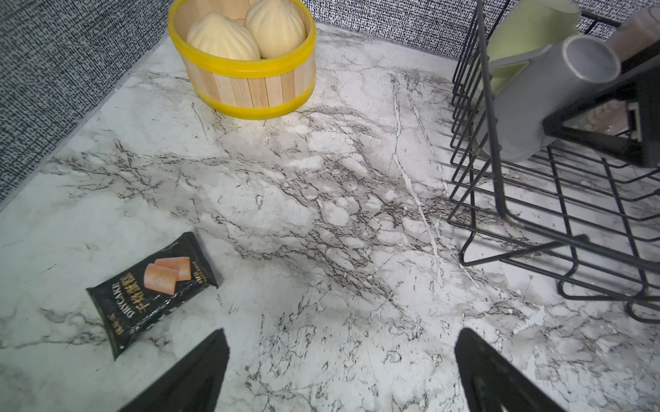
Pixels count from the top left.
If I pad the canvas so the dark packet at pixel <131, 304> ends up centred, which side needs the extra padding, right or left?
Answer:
left
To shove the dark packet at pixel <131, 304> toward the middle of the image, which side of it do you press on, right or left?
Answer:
left
